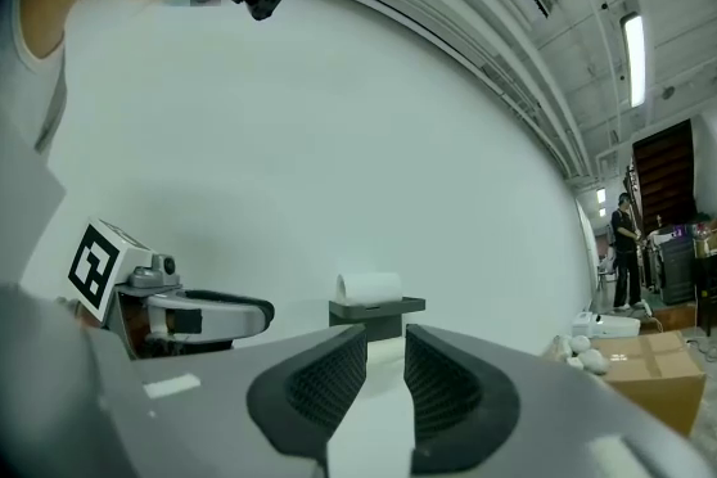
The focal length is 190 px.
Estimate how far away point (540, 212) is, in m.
0.97
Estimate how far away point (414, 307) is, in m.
0.33
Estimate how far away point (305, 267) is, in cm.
32.2
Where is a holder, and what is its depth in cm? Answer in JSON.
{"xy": [378, 315], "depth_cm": 30.0}
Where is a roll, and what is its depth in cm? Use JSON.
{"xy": [370, 288], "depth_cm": 31.7}
